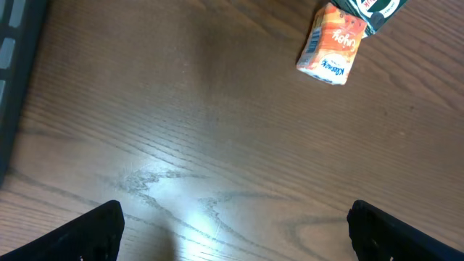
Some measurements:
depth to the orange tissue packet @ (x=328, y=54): 25.0 centimetres
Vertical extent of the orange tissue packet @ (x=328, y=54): 3.5 centimetres
